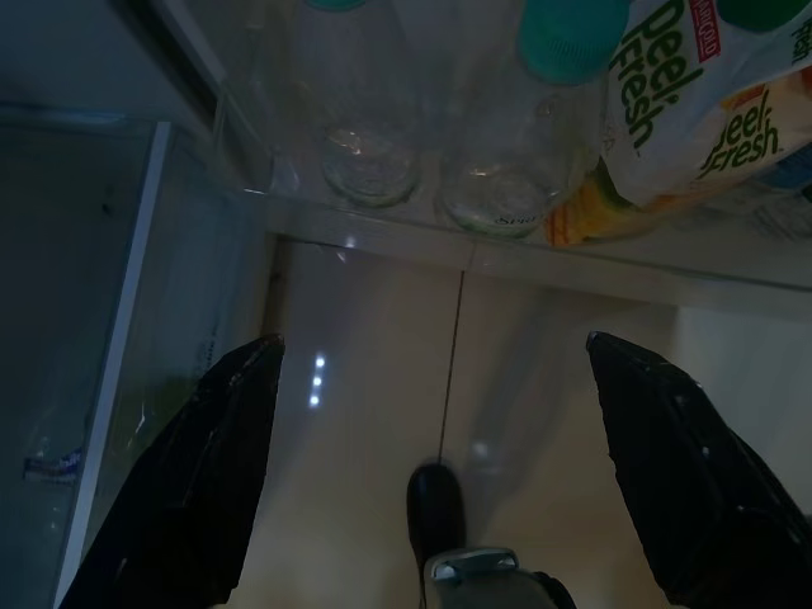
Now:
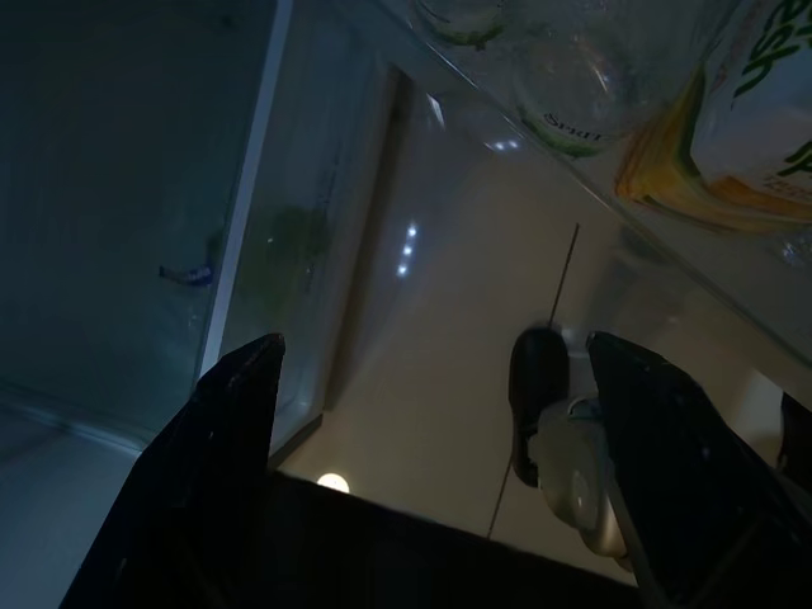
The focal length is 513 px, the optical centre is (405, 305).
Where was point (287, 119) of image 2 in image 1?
[147, 316]
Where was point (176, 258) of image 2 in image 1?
[47, 444]
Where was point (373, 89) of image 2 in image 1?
[247, 264]
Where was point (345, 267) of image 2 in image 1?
hidden
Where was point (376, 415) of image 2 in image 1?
[274, 580]
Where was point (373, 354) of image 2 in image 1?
[267, 514]
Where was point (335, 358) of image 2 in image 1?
hidden
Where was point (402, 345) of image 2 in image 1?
[296, 501]
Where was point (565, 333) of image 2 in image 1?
[454, 464]
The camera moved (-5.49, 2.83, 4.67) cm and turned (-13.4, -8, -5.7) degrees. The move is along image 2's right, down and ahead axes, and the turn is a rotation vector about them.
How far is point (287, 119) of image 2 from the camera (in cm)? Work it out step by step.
In image 1: (147, 316)
Lens distortion: small
With the camera's turn undone = (147, 316) rotated by (13.4, 8, 5.7) degrees = (232, 175)
Shift in y = 175 - 119 = 56 px
Pixels from centre = 175 - 305 = -130 px
Depth = (focal length · move down - pixels from centre · move ahead) / shift = (513 · 2.83 - (-130) · 4.67) / 56 = (1451.79 - (-607.1)) / 56 = 2058.89 / 56 = 36.8 cm
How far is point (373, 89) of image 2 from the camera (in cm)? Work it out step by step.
In image 1: (247, 264)
Lens distortion: small
With the camera's turn undone = (247, 264) rotated by (13.4, 8, 5.7) degrees = (328, 130)
Shift in x = 328 - 373 = -45 px
Pixels from centre = 328 - 405 = -77 px
Depth = (focal length · move right - pixels from centre · move ahead) / shift = (513 · (-5.49) - (-77) · 4.67) / (-45) = (-2816.37 - (-359.59)) / (-45) = -2456.78 / (-45) = 54.6 cm
